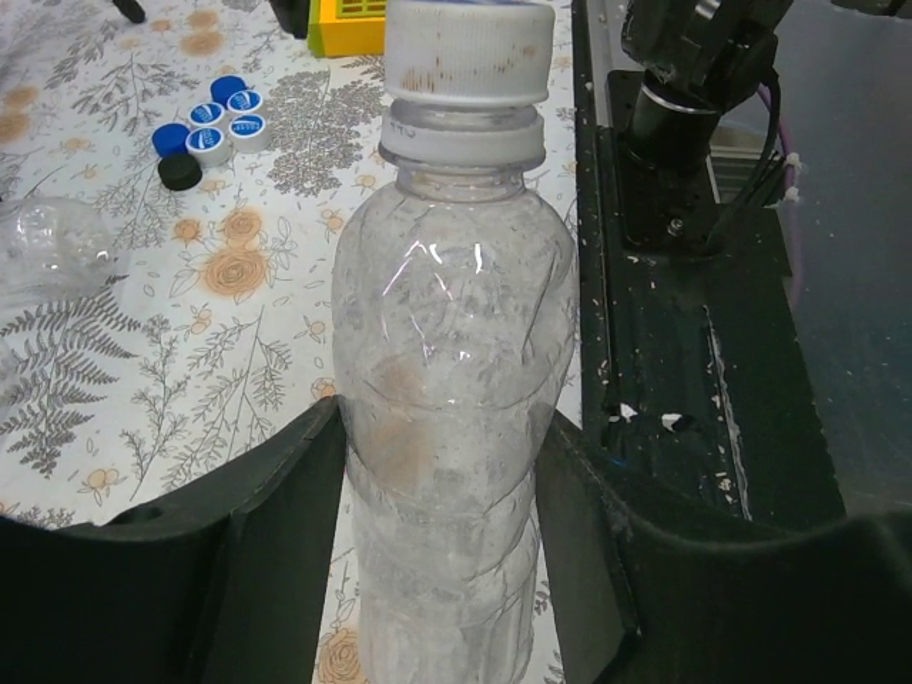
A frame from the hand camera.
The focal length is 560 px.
With the gripper at the image centre, which of its sides is more likely to bump the blue-topped bottle cap at pixel 248,100, right or left?
left

With columns numbered from the right edge, is the column shift that would bring the blue-topped bottle cap at pixel 248,100 to the centre negative or positive?
negative

